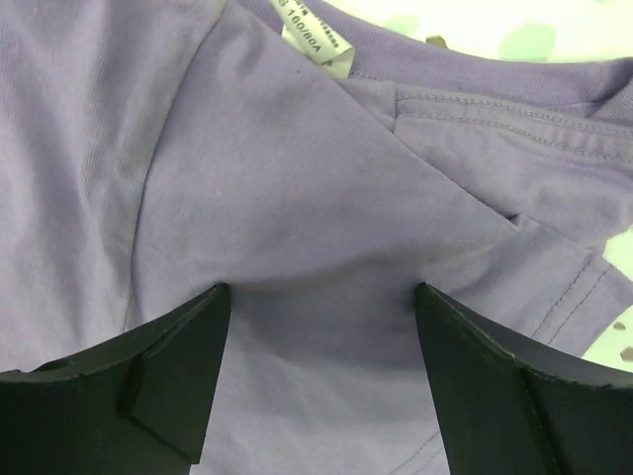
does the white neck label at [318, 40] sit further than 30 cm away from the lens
No

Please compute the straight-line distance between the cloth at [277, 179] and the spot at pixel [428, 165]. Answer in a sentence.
The straight-line distance between the cloth at [277, 179] and the spot at pixel [428, 165] is 5.2 cm.

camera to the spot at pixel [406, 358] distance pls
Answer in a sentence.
The depth at the spot at pixel [406, 358] is 15.5 cm.

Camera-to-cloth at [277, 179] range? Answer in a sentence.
The camera is separated from the cloth at [277, 179] by 13.4 cm.

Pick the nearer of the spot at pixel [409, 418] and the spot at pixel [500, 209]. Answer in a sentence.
Of the spot at pixel [409, 418] and the spot at pixel [500, 209], the shallower in depth is the spot at pixel [500, 209].

